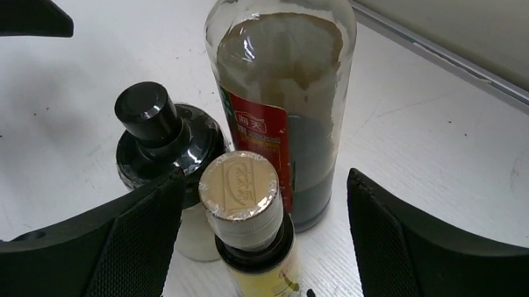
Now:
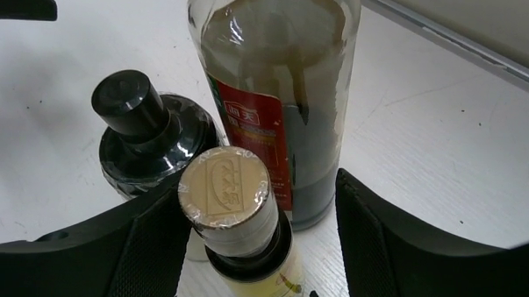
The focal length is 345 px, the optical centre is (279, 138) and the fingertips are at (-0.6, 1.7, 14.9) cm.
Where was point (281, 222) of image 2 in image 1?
[284, 221]
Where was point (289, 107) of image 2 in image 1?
[292, 117]
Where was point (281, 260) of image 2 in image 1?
[283, 255]
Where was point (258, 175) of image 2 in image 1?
[268, 175]
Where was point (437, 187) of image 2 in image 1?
[426, 192]
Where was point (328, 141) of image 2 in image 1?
[325, 149]
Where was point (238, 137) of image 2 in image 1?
[245, 143]
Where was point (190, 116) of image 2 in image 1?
[200, 124]
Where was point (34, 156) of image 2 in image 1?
[41, 161]
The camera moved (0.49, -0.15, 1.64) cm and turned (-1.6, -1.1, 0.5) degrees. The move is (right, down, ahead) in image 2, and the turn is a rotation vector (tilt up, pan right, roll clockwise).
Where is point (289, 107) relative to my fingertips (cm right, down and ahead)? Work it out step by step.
Same point in image 1: (292, 117)
Lens distortion: small
Without the rotation = (292, 117) rotated by (1.6, 1.1, -0.5) degrees = (298, 107)
Parallax in x = 298 - 289 = 9 px, too small to triangulate
Depth by eye ~ 13.1 cm
Right of the camera = (x - centre x) * depth / focal length = (289 - 279) * 13.1 / 345 = 0.4 cm
Down from the camera = (y - centre y) * depth / focal length = (107 - 138) * 13.1 / 345 = -1.2 cm
From the fingertips = (right, down, depth) - fingertips = (0.4, -1.2, 13.1) - (-0.6, 1.7, 14.9) = (1.0, -2.9, -1.8) cm
Is that point where the fingertips would close? no
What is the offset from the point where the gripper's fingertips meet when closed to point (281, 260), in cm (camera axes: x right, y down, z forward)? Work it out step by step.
Same point in image 1: (283, 255)
Lens distortion: small
Without the rotation = (283, 255) rotated by (1.6, 1.1, -0.5) degrees = (291, 244)
Parallax in y = 244 - 260 = -16 px
Pixels from centre = 244 - 138 = 106 px
Depth = (focal length * move down - pixels from centre * move ahead) / parallax = (345 * (-0.15) - 106 * 1.64) / (-16) = (-51.75 - 173.84) / (-16) = -225.59 / (-16) = 14.1 cm
Right of the camera = (x - centre x) * depth / focal length = (281 - 279) * 14.1 / 345 = 0.1 cm
Down from the camera = (y - centre y) * depth / focal length = (260 - 138) * 14.1 / 345 = 5.0 cm
From the fingertips = (right, down, depth) - fingertips = (0.1, 5.0, 14.1) - (-0.6, 1.7, 14.9) = (0.7, 3.3, -0.8) cm
Is that point where the fingertips would close? maybe
